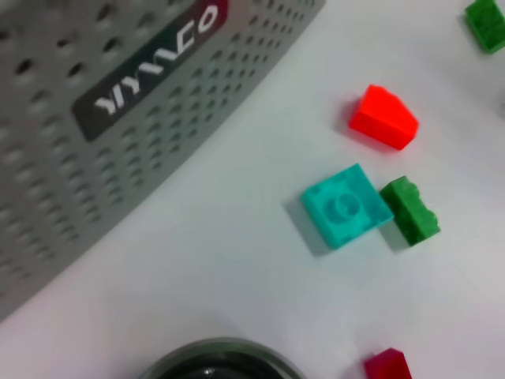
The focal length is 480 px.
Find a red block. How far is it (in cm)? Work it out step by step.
Position in the image: (383, 118)
Edge pixels: (360, 104), (416, 132)
Span in pixels = √((416 − 360)² + (132 − 104)²) = 63 px
True span ≈ 3.2 cm
Depth = focal length × true span / span in pixels = 480 × 3.2 / 63 = 24.4 cm
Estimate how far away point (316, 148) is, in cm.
25.4
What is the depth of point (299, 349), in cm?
21.6
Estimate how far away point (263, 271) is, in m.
0.226
